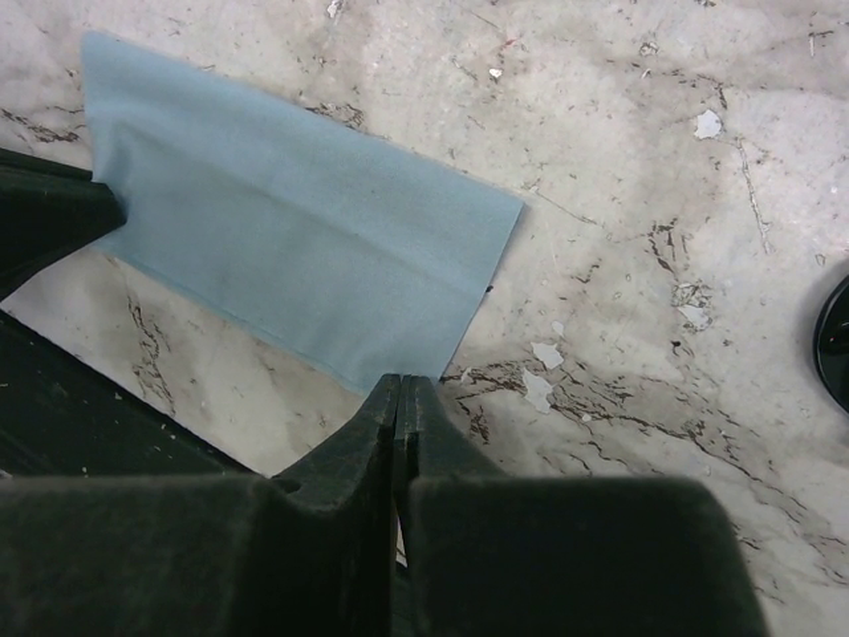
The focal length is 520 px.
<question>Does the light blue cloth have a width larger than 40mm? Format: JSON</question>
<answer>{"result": true}</answer>
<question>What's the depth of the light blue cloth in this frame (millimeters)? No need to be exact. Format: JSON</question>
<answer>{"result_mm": 149}</answer>
